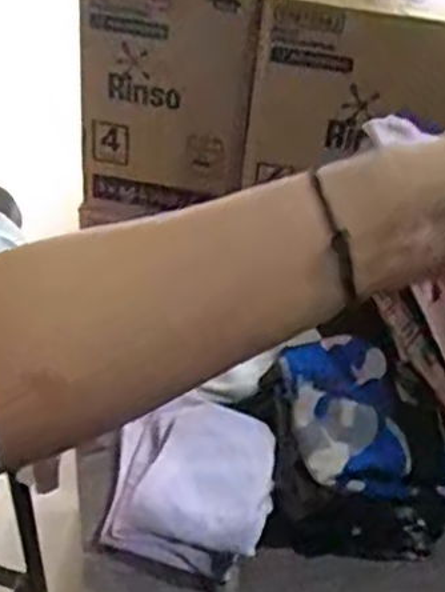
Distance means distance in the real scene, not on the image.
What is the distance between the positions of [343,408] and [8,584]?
2.975 feet

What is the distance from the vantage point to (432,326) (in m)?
0.70

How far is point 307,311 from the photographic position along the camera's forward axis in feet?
1.07

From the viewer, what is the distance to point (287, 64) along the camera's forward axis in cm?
95.2

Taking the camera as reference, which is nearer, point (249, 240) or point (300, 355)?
point (249, 240)

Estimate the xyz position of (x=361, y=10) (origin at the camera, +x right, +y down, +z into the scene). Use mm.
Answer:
(153, -313, 896)

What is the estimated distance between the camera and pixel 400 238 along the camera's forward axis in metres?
0.31

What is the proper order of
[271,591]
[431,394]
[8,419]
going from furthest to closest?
[431,394] → [271,591] → [8,419]

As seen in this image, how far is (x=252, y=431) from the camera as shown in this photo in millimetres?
706

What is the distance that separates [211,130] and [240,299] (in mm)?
795

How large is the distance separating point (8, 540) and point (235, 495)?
813mm

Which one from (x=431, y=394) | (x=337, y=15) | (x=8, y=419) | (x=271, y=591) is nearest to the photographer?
(x=8, y=419)

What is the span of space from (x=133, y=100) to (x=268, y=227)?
2.499 ft

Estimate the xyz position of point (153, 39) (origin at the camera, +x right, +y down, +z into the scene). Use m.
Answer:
(-0.080, -0.301, 0.963)

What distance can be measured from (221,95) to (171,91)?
6.5cm

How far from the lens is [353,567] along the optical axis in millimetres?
675

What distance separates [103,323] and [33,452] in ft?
0.20

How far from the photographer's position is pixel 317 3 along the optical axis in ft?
2.92

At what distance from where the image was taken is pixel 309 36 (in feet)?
3.03

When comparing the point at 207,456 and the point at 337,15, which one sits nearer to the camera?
the point at 207,456

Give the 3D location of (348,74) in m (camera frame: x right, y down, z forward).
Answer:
(0.146, -0.257, 0.947)

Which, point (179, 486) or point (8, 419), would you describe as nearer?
point (8, 419)

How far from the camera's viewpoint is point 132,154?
1.10 m
